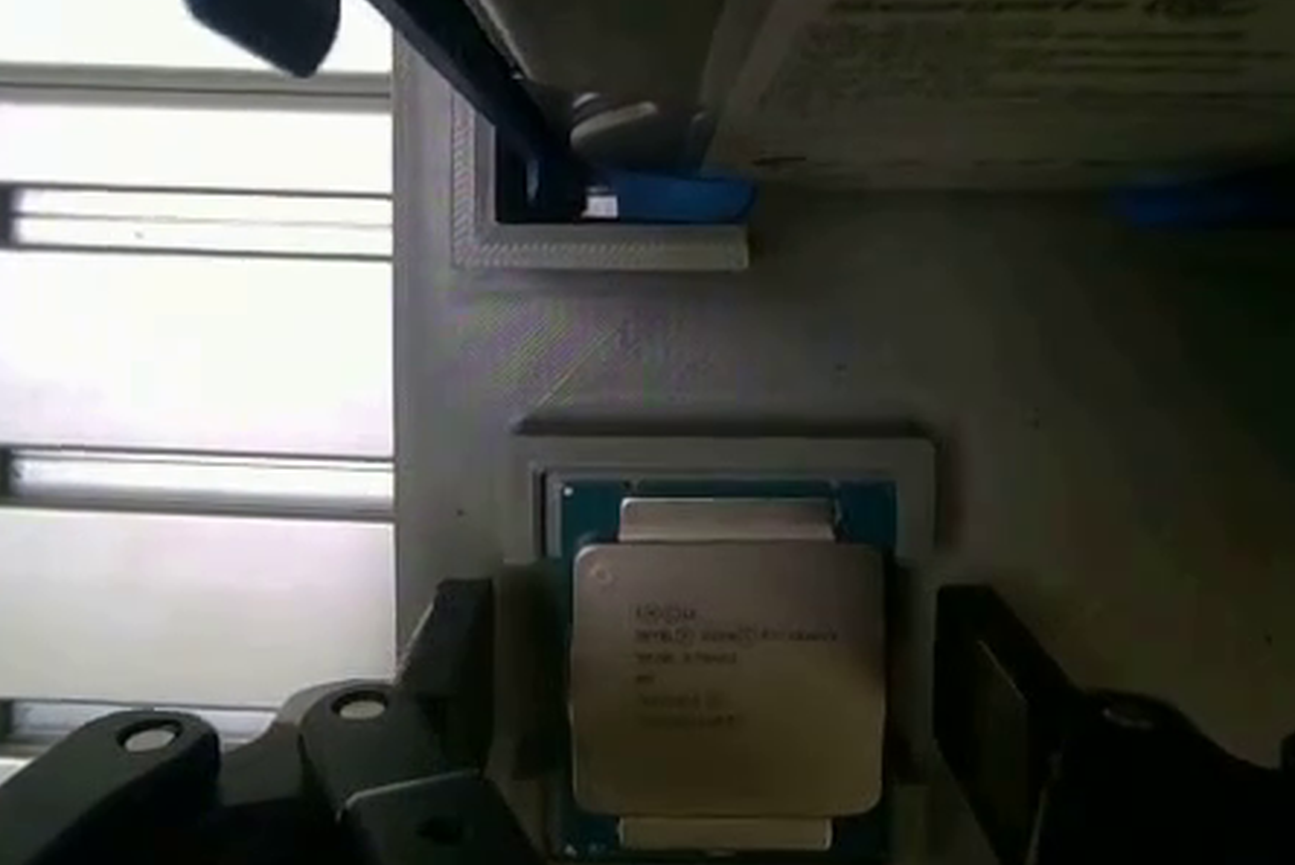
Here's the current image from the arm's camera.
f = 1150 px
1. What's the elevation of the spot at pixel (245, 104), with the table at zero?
About 0.0 centimeters
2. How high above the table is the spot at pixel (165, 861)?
About 8.1 centimeters
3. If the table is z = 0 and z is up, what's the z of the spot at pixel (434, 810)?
About 8.4 centimeters
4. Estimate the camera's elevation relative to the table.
About 16.5 centimeters
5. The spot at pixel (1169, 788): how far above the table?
About 7.1 centimeters
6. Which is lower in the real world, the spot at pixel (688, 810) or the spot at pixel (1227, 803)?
The spot at pixel (688, 810)
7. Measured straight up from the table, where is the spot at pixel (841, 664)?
About 1.6 centimeters
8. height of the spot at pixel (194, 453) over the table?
About 0.0 centimeters
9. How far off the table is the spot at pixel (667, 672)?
About 1.7 centimeters
